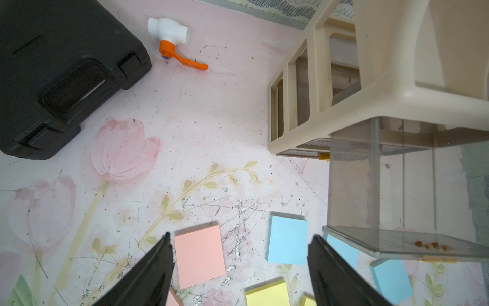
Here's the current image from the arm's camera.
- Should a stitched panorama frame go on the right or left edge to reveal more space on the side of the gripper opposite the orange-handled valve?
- right
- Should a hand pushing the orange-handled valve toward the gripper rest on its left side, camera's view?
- yes
